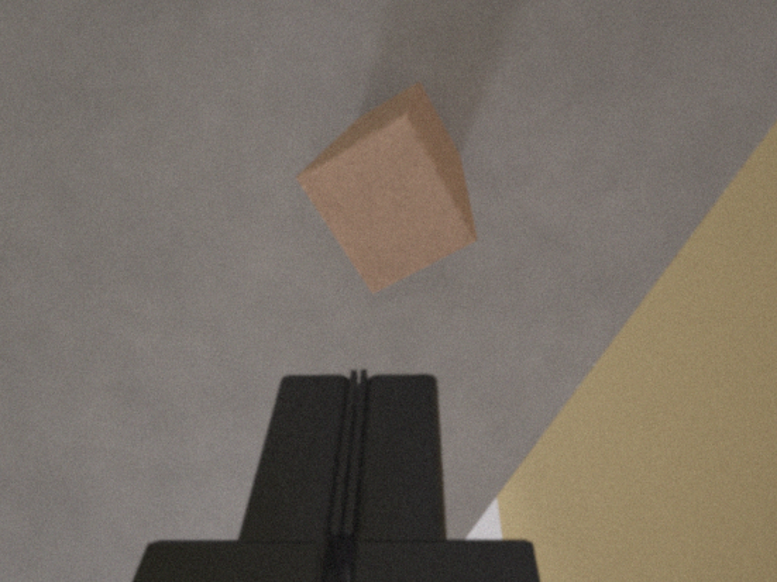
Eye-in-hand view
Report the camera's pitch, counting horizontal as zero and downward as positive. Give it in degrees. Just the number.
64
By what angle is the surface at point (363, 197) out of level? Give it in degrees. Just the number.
0
